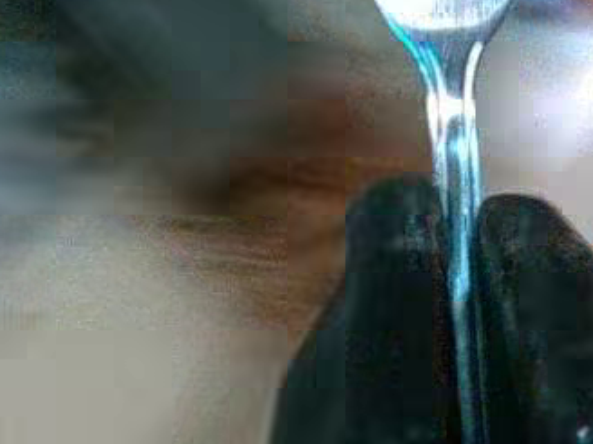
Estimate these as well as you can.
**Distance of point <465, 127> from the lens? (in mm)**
Looks like 100 mm.

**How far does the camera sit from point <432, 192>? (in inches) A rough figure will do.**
Maybe 4 in.

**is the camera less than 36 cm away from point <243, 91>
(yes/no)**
No

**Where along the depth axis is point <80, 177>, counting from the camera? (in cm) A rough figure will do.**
It's 88 cm away.

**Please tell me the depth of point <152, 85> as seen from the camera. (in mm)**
886 mm, roughly.

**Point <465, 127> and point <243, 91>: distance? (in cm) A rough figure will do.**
approx 76 cm

